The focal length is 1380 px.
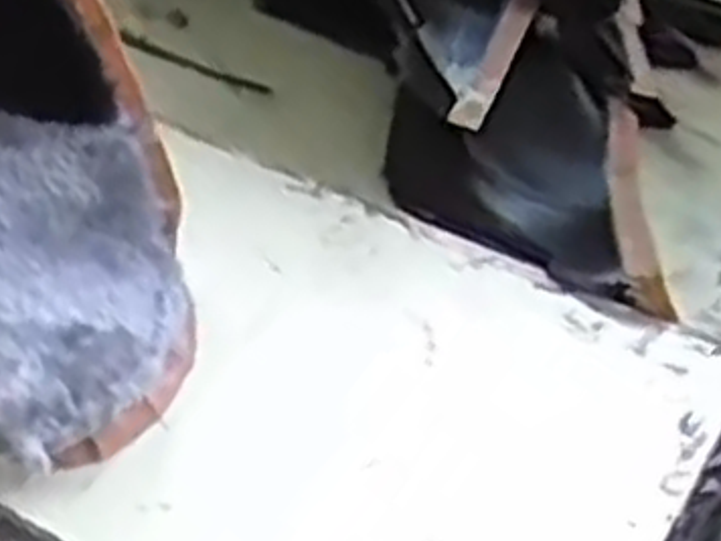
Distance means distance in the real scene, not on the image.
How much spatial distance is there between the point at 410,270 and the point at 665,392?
12.9 centimetres

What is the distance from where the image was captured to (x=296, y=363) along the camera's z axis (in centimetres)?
60.8

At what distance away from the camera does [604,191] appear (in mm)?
722

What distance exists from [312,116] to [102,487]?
330 mm

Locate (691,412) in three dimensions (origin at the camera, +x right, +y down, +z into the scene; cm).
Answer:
(13.8, 5.9, 59.9)

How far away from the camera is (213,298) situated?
62.5 cm

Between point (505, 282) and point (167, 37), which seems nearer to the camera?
point (505, 282)

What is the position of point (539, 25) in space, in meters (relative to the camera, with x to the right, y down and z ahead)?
(0.099, -0.136, 0.773)

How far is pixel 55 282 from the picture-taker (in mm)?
589

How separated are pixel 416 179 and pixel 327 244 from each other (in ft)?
0.256

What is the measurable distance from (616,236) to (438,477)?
0.643ft

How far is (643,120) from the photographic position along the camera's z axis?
30.97 inches

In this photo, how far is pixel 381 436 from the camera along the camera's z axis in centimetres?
57.0

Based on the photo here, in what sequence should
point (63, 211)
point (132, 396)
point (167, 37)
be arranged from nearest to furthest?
point (132, 396) < point (63, 211) < point (167, 37)

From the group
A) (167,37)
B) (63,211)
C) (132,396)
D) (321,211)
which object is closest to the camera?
(132,396)

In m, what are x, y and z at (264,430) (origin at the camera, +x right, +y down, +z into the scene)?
(-0.040, 0.066, 0.573)

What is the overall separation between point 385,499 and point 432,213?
0.204 meters

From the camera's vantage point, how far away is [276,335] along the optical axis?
61.8 cm

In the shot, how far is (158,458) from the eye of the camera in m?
0.553

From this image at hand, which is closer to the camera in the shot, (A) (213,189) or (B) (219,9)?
(A) (213,189)

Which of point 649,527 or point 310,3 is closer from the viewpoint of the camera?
point 649,527

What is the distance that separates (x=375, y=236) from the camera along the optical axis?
0.679 meters

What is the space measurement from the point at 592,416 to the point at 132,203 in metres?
0.222
